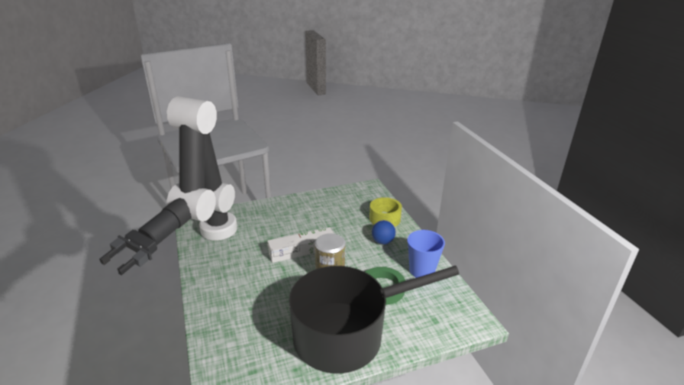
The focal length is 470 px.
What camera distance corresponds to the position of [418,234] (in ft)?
3.911

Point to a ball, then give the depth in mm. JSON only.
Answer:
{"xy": [383, 232], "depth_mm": 1258}

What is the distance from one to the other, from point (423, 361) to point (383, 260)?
12.68 inches

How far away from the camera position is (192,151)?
110.6 centimetres

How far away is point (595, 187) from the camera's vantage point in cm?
209.0

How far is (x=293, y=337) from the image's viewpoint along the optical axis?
97.4 cm

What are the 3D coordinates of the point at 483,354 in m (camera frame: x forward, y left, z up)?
(1.680, -0.509, -0.580)

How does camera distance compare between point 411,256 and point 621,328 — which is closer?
point 411,256

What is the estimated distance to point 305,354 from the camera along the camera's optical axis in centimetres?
94.3

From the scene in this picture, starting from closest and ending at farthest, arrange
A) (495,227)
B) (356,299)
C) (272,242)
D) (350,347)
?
1. (350,347)
2. (356,299)
3. (272,242)
4. (495,227)

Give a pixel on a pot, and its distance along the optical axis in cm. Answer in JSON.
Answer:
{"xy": [344, 312], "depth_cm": 107.5}

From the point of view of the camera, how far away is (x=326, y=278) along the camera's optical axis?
105.7 centimetres

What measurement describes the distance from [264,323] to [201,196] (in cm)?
33.0

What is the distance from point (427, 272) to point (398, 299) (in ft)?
0.353

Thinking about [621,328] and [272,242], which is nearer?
[272,242]

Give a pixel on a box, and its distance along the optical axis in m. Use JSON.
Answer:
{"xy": [295, 245], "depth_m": 1.227}

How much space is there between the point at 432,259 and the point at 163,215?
0.639 meters

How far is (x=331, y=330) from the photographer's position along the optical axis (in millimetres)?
1031

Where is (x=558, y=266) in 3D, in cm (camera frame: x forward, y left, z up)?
(124.4, -57.6, -19.6)

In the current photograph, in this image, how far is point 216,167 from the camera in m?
1.215
